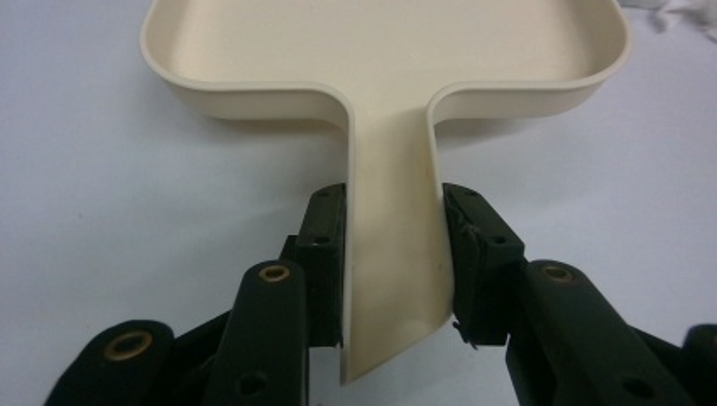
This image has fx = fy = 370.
Q: The spot at (51, 340) vs the spot at (638, 53): is the first one nearer the camera? (Y/N)
A: Y.
Q: Can you tell if the spot at (459, 171) is more than 40 cm away from the camera? (Y/N)
A: N.
Q: When you look at this picture and think about how far things are from the camera, which would you say is nearer, the spot at (388, 276) or the spot at (247, 345)?
A: The spot at (247, 345).
Q: Along the viewing direction, how far away is the spot at (675, 263), in centimetres?
A: 15.3 cm.
Q: Camera distance of the spot at (60, 361), in centimetres?
A: 12.4 cm.
Q: Give the 3D distance separating the spot at (51, 340) and the spot at (60, 361). (in centimetres)
A: 0.8 cm.
Q: If you stretched a string from the spot at (247, 345) straight to the spot at (638, 53), how long would it be, in centimetres?
A: 24.5 cm.
